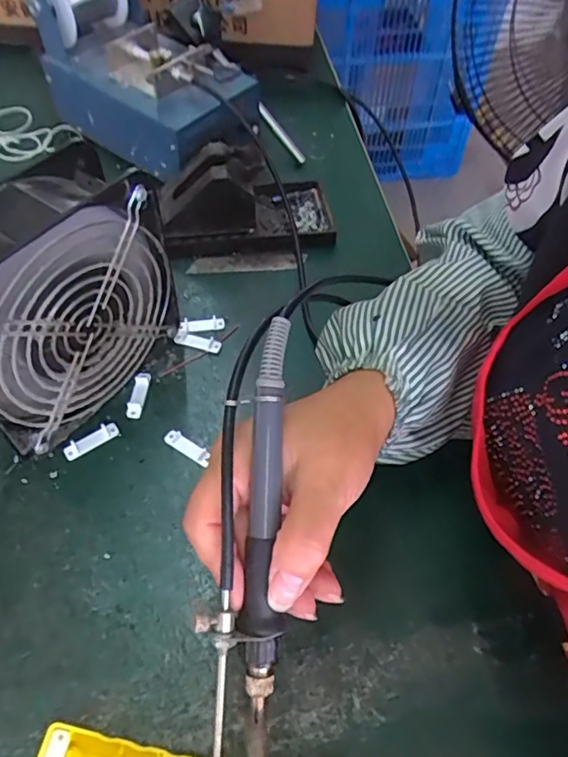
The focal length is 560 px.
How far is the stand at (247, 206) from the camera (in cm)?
47.8
